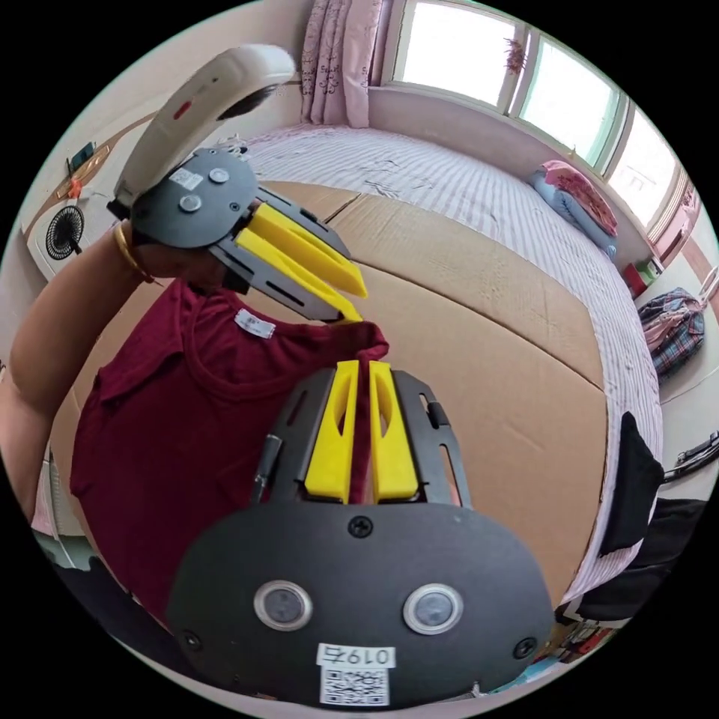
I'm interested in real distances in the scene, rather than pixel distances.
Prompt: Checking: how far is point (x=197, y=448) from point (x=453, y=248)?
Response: approx. 663 mm

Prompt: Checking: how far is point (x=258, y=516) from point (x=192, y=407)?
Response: approx. 315 mm

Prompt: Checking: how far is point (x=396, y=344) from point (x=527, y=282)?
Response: approx. 452 mm

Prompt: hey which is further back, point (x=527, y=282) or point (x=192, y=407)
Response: point (x=527, y=282)

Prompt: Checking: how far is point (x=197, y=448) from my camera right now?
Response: approx. 235 mm

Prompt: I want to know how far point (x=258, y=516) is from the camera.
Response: approx. 44 mm

